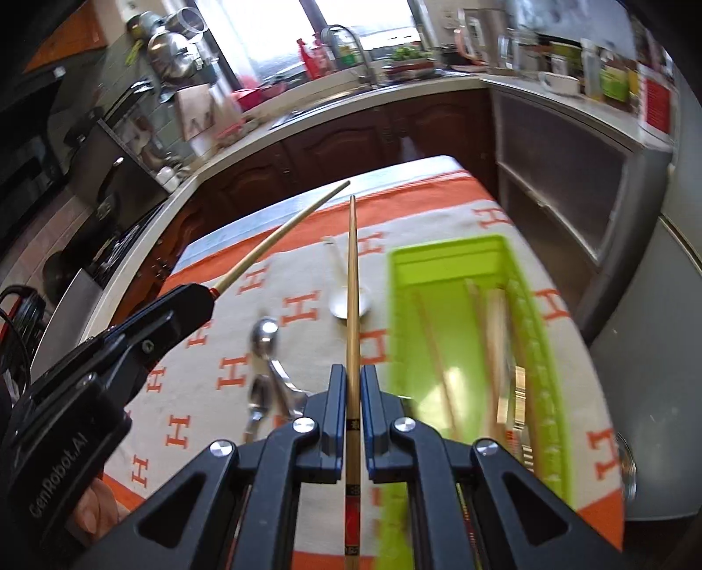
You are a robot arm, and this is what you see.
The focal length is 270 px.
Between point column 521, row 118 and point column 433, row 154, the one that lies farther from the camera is point column 433, row 154.
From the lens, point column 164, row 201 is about 0.740m away.
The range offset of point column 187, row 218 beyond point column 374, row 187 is 0.294m.
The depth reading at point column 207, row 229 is 0.844m.
